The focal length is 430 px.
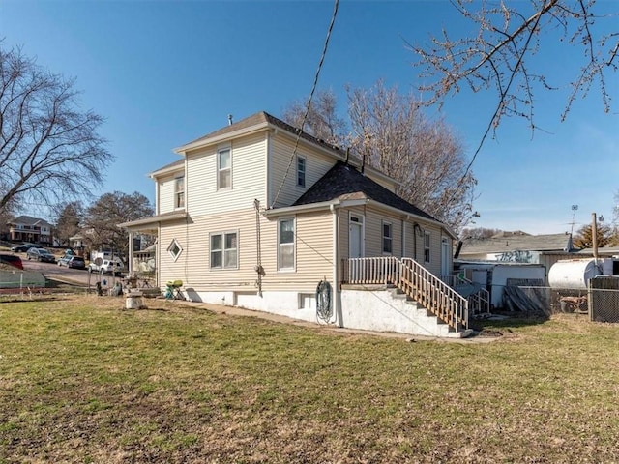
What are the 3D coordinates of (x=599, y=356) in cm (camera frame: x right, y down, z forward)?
(571, 245, 846)

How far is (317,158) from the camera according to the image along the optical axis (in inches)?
639

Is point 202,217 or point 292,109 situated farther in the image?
point 292,109

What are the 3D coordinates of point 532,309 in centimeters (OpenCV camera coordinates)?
(870, 304, 1675)

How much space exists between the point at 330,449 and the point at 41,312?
1131cm

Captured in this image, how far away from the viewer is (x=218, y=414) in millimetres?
4871

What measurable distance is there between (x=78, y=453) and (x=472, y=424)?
3885 millimetres

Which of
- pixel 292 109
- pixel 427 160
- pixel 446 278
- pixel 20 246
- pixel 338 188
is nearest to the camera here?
pixel 338 188

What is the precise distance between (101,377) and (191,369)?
4.24 ft

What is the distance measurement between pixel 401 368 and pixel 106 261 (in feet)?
126

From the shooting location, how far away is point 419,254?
56.6 ft

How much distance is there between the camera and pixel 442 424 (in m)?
4.59

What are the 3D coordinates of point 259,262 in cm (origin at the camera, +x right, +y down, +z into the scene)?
(-168, 102, 1445)

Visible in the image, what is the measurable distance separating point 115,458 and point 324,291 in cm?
942

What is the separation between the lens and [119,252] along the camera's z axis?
5028 cm

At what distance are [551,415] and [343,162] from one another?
13.8m

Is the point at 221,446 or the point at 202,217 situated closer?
the point at 221,446

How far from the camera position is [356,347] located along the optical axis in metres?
8.96

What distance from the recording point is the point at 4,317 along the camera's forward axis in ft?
37.5

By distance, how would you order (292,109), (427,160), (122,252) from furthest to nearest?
(122,252) → (292,109) → (427,160)

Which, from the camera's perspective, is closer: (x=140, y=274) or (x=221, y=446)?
(x=221, y=446)

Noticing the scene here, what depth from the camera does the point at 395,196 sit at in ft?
56.7

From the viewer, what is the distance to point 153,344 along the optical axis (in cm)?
862
